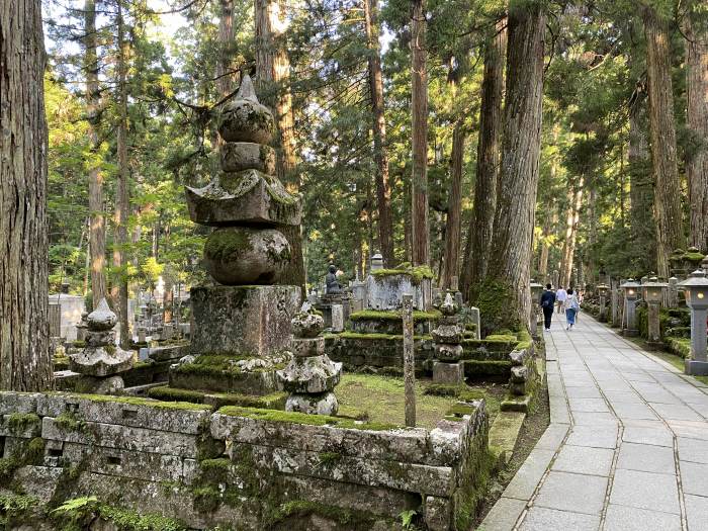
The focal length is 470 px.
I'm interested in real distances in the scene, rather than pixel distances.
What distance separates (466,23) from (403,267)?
18.8 ft

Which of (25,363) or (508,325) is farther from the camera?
(508,325)

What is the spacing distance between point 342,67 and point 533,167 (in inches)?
295

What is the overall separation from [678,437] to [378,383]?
409 centimetres

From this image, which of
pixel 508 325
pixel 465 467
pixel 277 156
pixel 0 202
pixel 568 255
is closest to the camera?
pixel 465 467

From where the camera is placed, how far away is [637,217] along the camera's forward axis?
2012 cm

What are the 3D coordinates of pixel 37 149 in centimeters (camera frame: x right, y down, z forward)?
(-303, -112, 452)

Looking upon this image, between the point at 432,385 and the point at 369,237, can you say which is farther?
the point at 369,237

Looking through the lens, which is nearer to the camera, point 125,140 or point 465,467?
point 465,467

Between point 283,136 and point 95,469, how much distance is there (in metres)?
9.42

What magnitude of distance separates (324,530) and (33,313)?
137 inches

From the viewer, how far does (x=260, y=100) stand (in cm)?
1066

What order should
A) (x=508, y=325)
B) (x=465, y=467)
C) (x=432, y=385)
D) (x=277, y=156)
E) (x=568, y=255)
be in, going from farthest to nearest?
(x=568, y=255)
(x=277, y=156)
(x=508, y=325)
(x=432, y=385)
(x=465, y=467)

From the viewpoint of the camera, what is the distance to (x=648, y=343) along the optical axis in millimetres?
12664

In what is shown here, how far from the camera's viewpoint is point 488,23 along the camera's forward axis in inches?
405

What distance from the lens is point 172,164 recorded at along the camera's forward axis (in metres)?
12.3

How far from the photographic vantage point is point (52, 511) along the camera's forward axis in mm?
3266

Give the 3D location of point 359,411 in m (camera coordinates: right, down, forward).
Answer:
(0.05, 1.42, 4.59)

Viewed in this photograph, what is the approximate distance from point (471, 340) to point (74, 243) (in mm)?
32452

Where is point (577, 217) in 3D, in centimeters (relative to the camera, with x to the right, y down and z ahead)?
(1590, -339, 3359)

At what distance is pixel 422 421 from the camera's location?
520cm

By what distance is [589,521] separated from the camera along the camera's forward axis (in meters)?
3.20

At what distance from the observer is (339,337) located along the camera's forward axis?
367 inches
